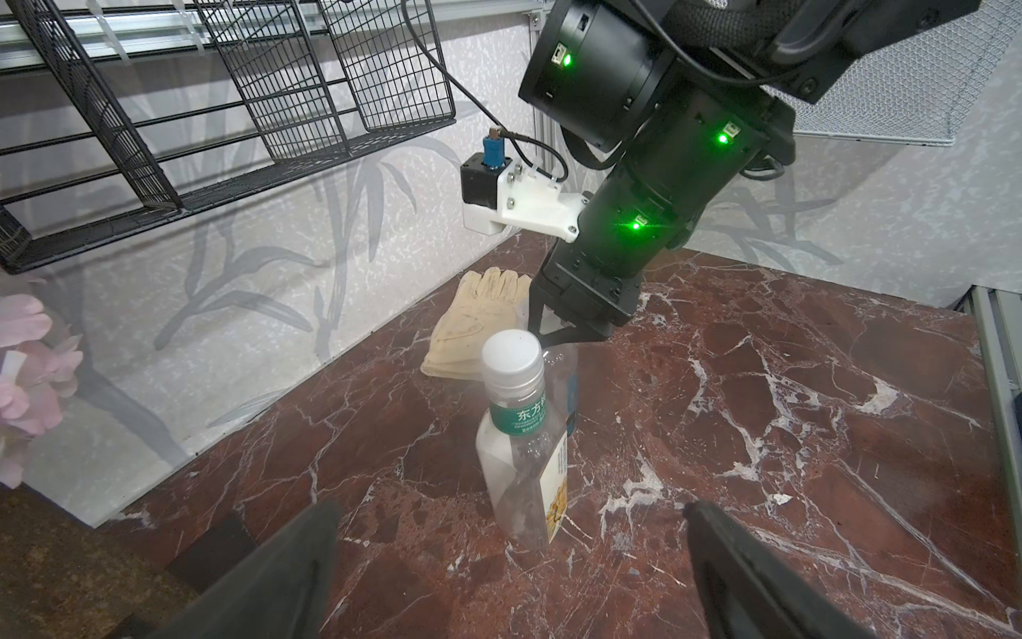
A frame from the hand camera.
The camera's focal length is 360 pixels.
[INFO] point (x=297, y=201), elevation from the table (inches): 8
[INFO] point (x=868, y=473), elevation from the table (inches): 0
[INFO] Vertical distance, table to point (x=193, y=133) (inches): 12
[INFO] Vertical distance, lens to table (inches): 14
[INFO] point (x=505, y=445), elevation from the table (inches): 6
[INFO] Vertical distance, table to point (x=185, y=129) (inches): 12
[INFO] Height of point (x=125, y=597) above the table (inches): 4
